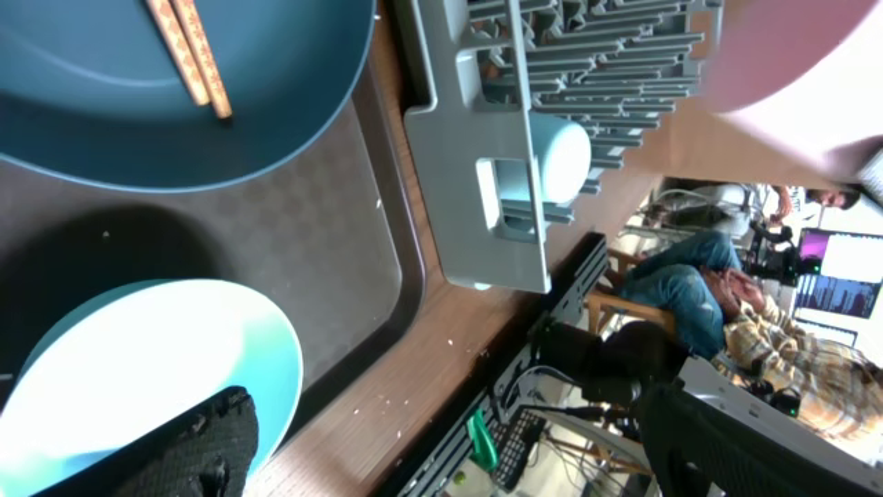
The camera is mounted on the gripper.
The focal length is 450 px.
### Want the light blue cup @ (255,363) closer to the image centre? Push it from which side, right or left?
left

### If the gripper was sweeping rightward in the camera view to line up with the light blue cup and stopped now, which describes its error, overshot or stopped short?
overshot

